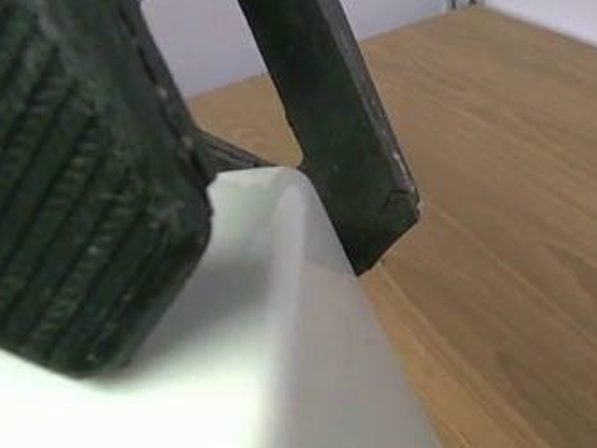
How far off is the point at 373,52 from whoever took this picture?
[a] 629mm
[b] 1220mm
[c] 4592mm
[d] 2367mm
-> a
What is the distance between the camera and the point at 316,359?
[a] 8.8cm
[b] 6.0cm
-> b
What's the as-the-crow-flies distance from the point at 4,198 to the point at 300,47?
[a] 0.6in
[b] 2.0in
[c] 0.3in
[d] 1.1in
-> b
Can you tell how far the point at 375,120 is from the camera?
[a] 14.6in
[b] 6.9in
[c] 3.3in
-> c
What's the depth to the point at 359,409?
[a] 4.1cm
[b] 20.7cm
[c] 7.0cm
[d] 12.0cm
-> c
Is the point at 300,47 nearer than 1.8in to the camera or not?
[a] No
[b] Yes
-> a
